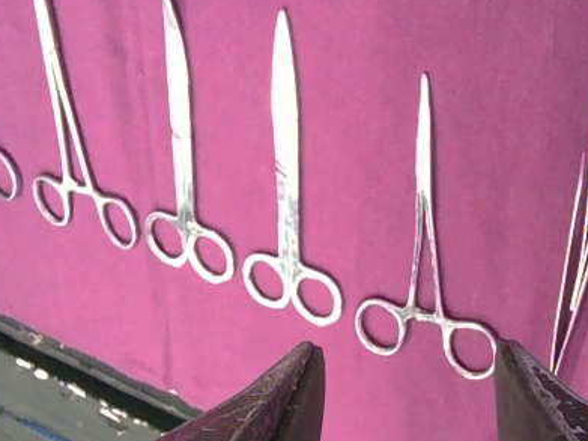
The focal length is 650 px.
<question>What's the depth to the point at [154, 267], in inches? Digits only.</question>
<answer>13.9</answer>
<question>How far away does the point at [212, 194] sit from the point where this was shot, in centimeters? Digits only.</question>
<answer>30.9</answer>
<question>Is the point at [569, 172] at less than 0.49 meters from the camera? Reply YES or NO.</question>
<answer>YES</answer>
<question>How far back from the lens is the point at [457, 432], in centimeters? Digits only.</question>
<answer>28.3</answer>
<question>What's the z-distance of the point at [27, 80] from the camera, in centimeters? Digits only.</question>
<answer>34.6</answer>
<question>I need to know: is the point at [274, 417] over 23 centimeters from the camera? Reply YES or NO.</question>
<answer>NO</answer>
